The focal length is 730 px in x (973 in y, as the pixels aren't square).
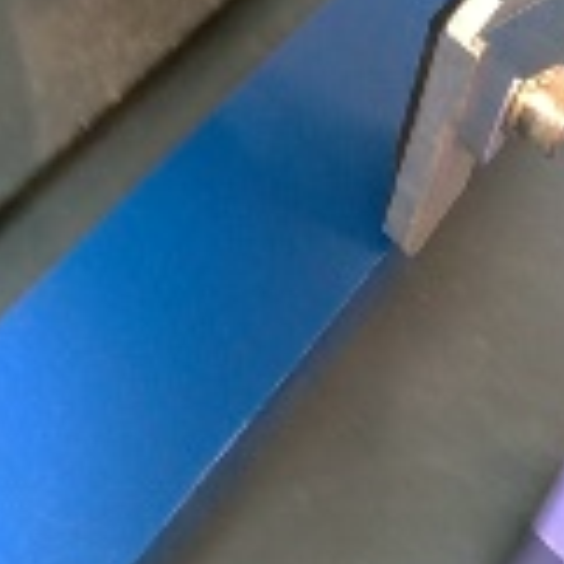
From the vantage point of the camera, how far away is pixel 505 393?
0.541 ft

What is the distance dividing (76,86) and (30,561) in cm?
9.0

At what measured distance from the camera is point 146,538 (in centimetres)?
12.7

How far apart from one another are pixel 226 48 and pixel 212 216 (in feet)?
0.190

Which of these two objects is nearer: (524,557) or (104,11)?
(524,557)

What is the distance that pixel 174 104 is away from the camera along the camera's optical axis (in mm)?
194

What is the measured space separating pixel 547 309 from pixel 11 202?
5.11 inches

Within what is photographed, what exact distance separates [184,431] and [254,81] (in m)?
0.068

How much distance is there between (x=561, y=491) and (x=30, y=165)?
0.406ft

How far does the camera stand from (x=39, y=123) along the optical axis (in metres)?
0.171

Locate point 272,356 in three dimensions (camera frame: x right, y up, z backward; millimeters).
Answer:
(-2, -11, -149)

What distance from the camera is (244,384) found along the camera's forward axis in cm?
14.6

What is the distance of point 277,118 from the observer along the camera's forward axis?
17.1 centimetres

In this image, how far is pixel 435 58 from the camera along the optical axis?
120 millimetres

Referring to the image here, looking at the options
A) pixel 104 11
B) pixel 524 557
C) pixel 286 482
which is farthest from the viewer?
pixel 104 11

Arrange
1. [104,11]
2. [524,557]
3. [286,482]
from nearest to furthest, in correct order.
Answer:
[524,557] < [286,482] < [104,11]

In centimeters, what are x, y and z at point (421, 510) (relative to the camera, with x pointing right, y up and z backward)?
(2.7, -3.4, -15.3)

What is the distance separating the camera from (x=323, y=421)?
0.525ft

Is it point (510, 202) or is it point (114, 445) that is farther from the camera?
point (510, 202)

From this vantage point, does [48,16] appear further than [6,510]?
Yes

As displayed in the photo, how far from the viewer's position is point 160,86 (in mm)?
196

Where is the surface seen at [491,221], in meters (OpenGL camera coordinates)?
(0.050, 0.011, -0.183)

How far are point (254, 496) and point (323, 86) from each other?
2.91 inches
